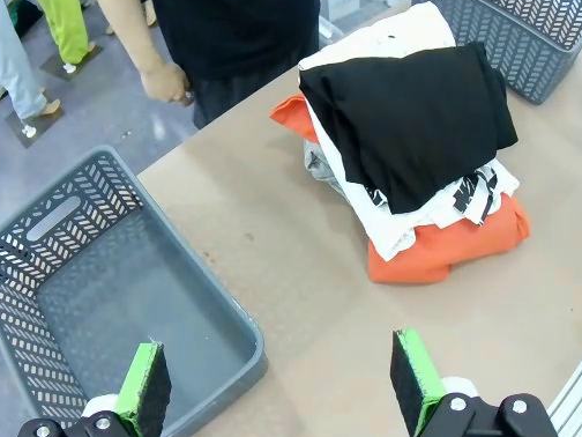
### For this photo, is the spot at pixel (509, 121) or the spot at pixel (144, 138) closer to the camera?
spot at pixel (509, 121)

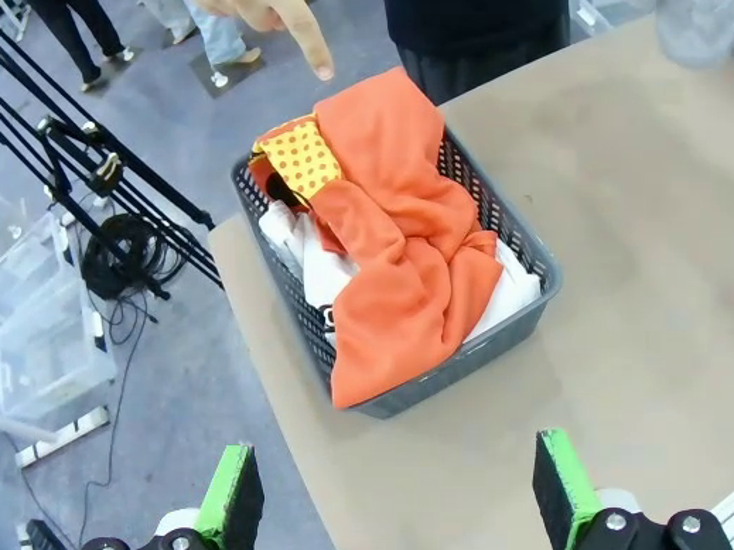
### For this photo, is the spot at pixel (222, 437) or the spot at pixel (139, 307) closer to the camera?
spot at pixel (222, 437)

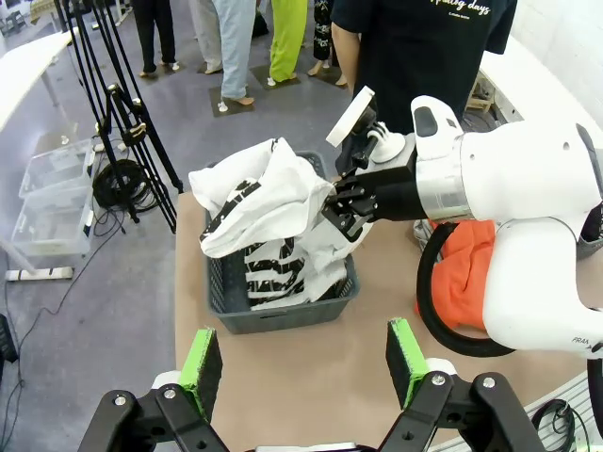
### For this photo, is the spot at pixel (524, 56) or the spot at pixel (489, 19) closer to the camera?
spot at pixel (489, 19)

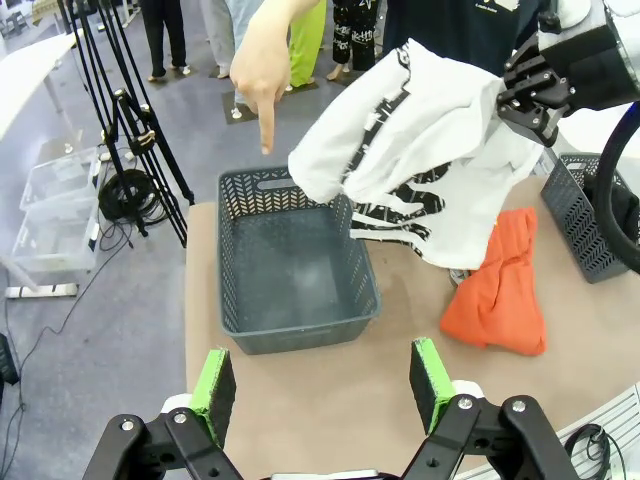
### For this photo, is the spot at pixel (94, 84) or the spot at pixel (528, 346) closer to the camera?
spot at pixel (528, 346)

